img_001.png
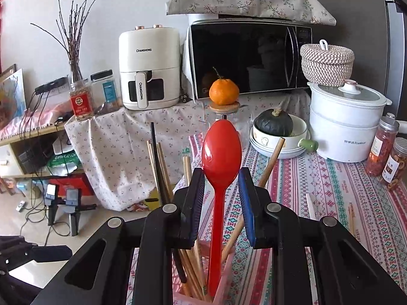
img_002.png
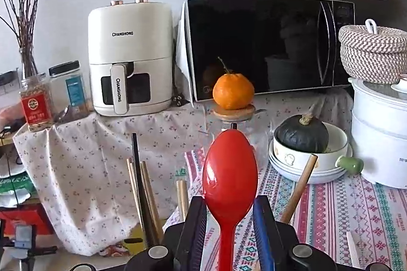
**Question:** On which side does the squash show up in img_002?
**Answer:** right

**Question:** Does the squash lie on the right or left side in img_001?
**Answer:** right

